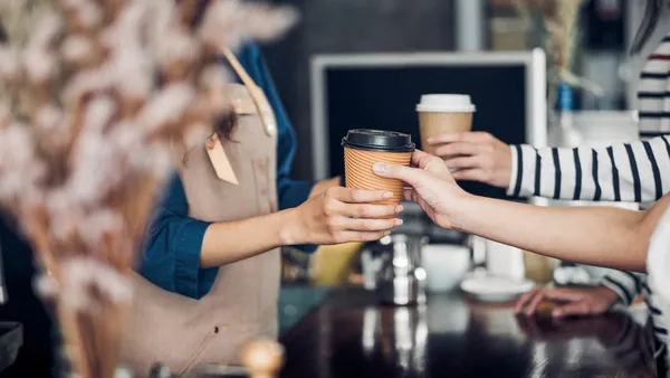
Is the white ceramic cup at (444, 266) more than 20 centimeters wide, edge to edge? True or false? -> False
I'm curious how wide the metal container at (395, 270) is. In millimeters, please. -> Roughly 92 millimeters
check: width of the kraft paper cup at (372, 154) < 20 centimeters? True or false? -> True
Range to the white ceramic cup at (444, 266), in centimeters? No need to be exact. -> Roughly 193 centimeters
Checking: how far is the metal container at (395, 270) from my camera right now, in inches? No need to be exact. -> Roughly 73 inches
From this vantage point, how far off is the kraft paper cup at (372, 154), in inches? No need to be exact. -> Roughly 54 inches
